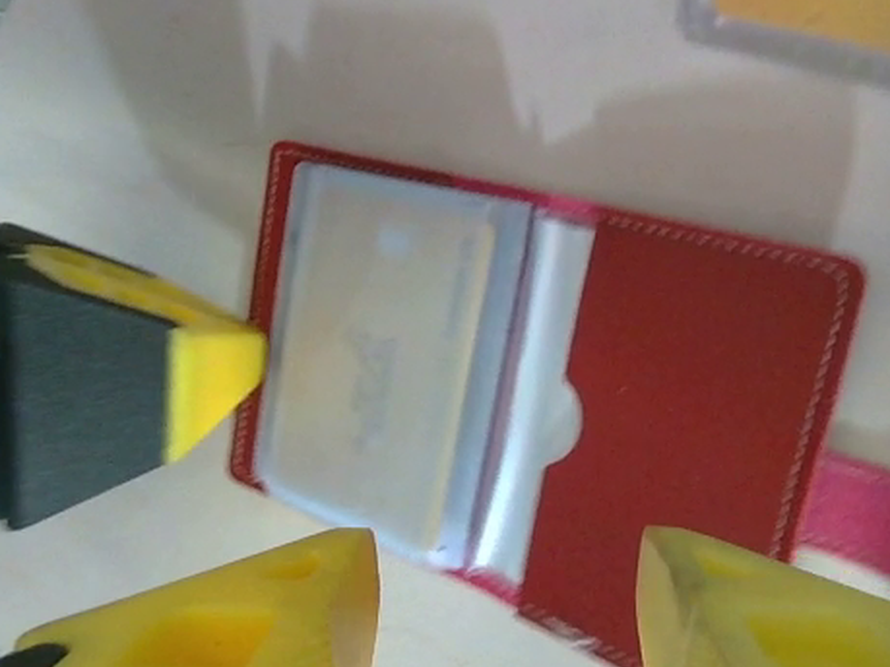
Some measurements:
* **the tan-gold credit card near (392, 260) offset from the gripper tips along pointing direction:** 106mm
* **the red wallet lateral offset from jaws:** right 43mm
* **axial distance tip to the red wallet:** 71mm
* **L/R of the tan-gold credit card near (392, 260) w.r.t. gripper:** left
